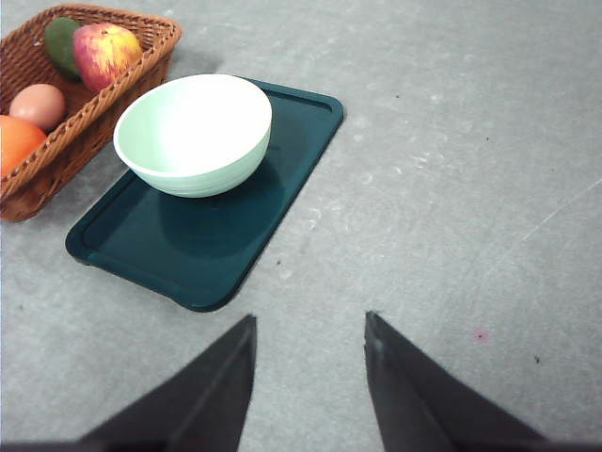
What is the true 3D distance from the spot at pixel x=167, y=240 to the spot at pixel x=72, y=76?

266 mm.

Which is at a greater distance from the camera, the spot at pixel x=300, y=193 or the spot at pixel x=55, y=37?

The spot at pixel x=55, y=37.

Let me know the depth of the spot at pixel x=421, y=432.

77 mm.

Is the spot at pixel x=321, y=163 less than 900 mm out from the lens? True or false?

True.

